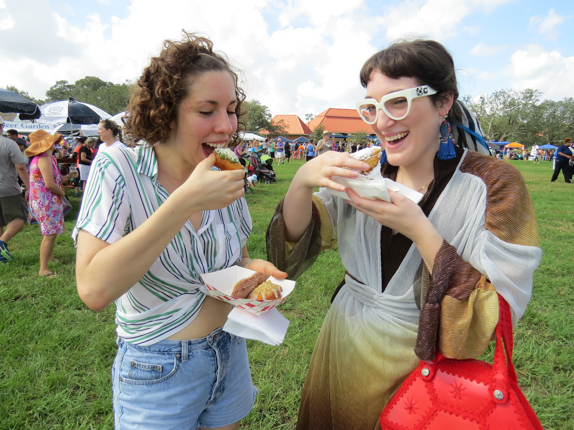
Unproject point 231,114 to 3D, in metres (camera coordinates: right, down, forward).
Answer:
(-0.29, -0.52, 1.71)

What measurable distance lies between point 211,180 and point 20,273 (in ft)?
18.7

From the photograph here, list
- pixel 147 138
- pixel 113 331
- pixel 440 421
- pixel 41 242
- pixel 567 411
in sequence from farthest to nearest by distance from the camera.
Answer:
pixel 41 242 > pixel 113 331 > pixel 567 411 > pixel 147 138 > pixel 440 421

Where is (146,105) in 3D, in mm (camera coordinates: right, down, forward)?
(-667, -521, 1564)

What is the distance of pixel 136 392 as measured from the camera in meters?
1.45

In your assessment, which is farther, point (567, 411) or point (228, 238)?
point (567, 411)

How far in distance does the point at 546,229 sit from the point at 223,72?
29.3ft

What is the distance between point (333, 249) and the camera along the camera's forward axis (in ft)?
20.6

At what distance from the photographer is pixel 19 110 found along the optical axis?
949 centimetres

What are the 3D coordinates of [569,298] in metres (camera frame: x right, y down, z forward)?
(3.79, 1.12, 4.42)

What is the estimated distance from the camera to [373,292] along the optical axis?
5.52 feet

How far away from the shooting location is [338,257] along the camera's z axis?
5.93 m

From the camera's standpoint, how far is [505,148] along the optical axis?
56438mm

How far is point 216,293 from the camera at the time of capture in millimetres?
1507

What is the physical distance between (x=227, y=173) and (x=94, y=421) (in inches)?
102

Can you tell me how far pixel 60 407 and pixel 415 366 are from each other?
293 centimetres

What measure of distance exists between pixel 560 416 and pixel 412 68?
9.92ft

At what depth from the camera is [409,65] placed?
1575 mm

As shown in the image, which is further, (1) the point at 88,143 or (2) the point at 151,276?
(1) the point at 88,143

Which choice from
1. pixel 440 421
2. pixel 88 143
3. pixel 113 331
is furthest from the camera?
pixel 88 143

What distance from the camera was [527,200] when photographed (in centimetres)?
145

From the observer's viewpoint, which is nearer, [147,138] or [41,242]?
[147,138]

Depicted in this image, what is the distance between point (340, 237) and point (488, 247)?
2.53 feet
